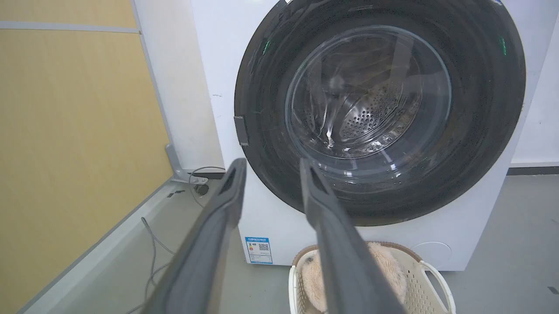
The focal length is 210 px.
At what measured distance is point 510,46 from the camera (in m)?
0.30

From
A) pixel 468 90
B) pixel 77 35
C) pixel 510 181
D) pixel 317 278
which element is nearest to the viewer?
pixel 468 90

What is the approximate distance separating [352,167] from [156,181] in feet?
3.04

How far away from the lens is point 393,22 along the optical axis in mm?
328

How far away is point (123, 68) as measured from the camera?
82.8 cm

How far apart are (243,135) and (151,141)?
0.77 metres

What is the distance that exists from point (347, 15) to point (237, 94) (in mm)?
225

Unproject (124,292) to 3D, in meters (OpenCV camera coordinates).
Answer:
(-0.473, 0.441, 0.638)

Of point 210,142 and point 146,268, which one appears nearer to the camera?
point 146,268

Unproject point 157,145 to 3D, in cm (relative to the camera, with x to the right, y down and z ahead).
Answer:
(-57.6, -2.5, 102.3)

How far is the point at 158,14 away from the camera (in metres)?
0.87

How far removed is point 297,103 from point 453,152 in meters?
0.31

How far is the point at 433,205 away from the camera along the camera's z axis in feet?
1.38

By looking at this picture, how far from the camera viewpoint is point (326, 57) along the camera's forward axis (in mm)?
395

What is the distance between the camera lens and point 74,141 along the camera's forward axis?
2.175 ft

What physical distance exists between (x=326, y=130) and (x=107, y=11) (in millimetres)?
897

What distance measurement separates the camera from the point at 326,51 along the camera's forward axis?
15.16 inches

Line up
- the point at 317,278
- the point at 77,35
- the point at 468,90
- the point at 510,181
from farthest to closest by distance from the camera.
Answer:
1. the point at 510,181
2. the point at 77,35
3. the point at 317,278
4. the point at 468,90

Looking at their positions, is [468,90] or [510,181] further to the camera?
[510,181]

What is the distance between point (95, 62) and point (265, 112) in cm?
70.9

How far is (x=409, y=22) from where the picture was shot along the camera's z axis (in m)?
0.32

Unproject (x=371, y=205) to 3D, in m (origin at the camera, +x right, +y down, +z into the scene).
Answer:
(0.204, 0.118, 0.457)

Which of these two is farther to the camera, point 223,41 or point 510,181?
point 510,181
